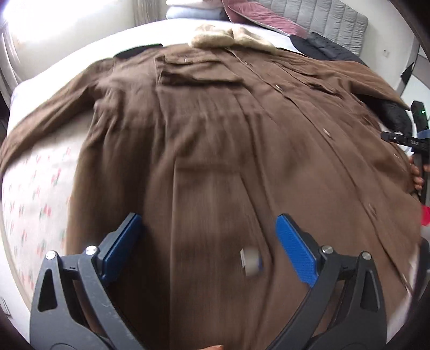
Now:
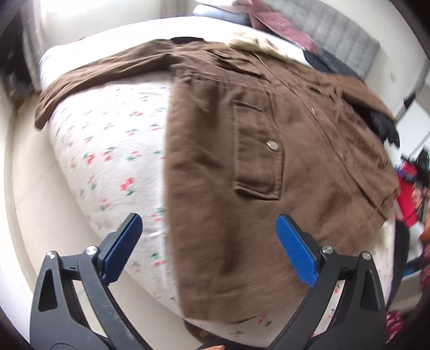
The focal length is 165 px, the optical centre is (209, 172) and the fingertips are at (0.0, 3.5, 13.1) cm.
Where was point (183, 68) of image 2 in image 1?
[100, 111]
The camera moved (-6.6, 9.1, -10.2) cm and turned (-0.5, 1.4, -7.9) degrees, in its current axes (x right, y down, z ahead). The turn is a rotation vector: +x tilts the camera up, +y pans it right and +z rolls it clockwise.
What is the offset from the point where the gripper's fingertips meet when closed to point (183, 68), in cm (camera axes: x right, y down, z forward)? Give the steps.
In image 1: (100, 111)
Lens distortion: too large to triangulate
Estimated depth ≈ 25.8 cm
Right of the camera ≈ -4.8 cm
Down from the camera ≈ -19.1 cm
Offset = (right, down, depth) − fingertips = (-4.8, -19.1, 25.8) − (0.0, 3.5, 13.1) = (-4.8, -22.6, 12.7) cm
Between the fingers? no
